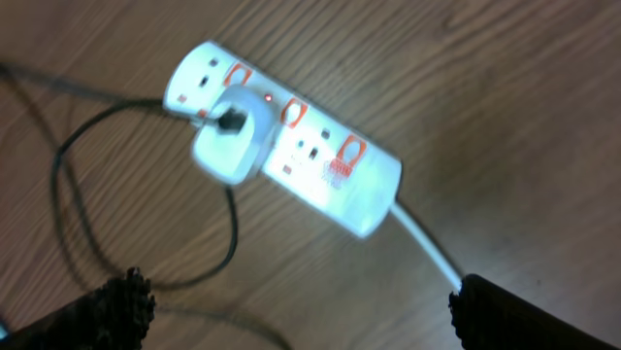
Estimate, in the real 3D scene, the distance from the socket located at (334, 170) to pixel (441, 168). Measure in mm. -> around 85 mm
What's the z-distance of the white adapter located at (231, 146) from the camera in mm? -> around 224 mm
Figure out the depth difference between pixel (182, 302) and the closer pixel (541, 143)
Measure in mm. -> around 90 mm
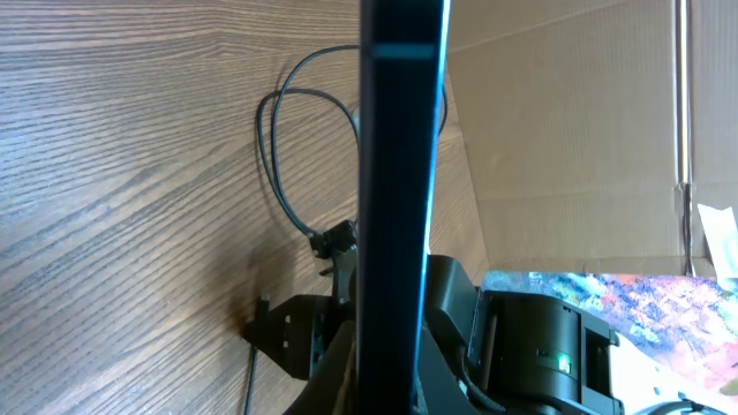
Estimate, in the real 3D scene, the distance from pixel (539, 285) to the phone located at (397, 173). Measure in mm. -> around 1108 mm
What's the z-distance of the phone located at (397, 173) from the camera in mm? -> around 47 mm
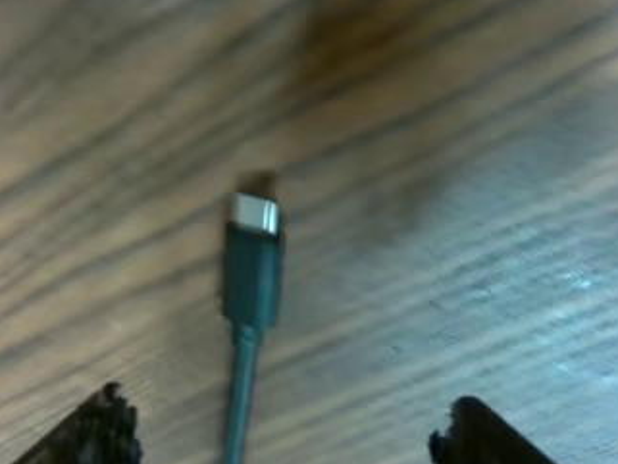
Estimate, in the real 3D scene, the distance from the charger located at (251, 270) to pixel (255, 436). Measure in mm. -> around 46 mm
What's the z-distance of the charger located at (251, 270) from the camera in mm? -> around 126 mm
